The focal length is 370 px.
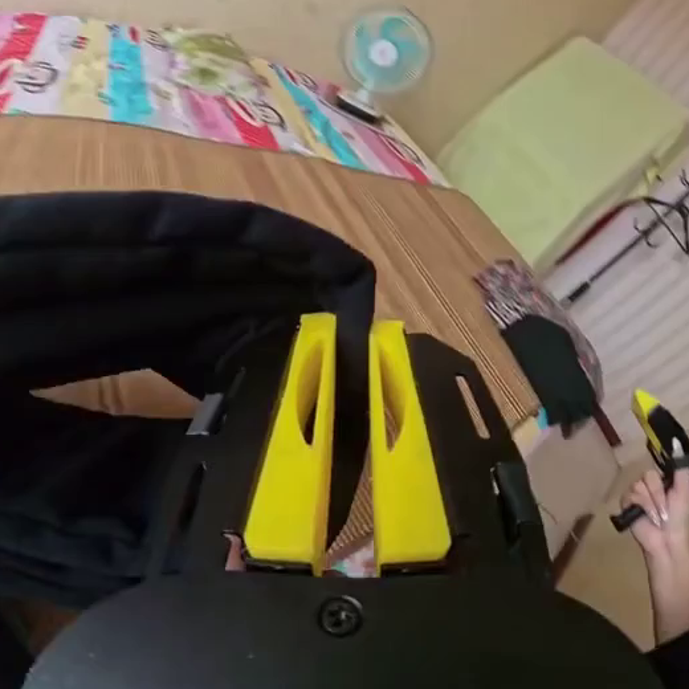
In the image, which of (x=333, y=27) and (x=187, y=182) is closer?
(x=187, y=182)

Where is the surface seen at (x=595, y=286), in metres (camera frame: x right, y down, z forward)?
(1.631, -0.363, 2.091)

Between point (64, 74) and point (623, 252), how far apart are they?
2677 mm

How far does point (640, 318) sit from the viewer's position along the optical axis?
1940 mm

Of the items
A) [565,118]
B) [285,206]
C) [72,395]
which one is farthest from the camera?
[565,118]

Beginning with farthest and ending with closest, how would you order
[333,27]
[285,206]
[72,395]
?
[333,27] → [285,206] → [72,395]

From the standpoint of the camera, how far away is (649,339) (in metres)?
1.919

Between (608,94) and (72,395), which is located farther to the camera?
(608,94)

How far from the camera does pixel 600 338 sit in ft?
7.002

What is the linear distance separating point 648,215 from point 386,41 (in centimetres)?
179.4

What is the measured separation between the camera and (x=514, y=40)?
1.522 metres

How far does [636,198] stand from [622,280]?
533 mm

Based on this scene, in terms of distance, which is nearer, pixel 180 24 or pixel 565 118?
pixel 180 24

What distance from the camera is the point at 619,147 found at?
5.059ft

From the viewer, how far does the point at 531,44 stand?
1567mm

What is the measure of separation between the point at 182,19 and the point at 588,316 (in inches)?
106.55

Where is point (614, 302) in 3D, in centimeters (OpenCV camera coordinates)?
(173.9, -25.5, 203.5)

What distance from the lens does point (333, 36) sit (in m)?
1.260

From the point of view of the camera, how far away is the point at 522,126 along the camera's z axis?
182.9 centimetres

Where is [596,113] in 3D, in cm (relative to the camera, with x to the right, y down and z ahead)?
(141.2, -128.8, 156.2)

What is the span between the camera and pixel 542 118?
1.749 meters

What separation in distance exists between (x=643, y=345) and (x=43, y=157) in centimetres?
287.6

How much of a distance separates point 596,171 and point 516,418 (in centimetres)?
176.4
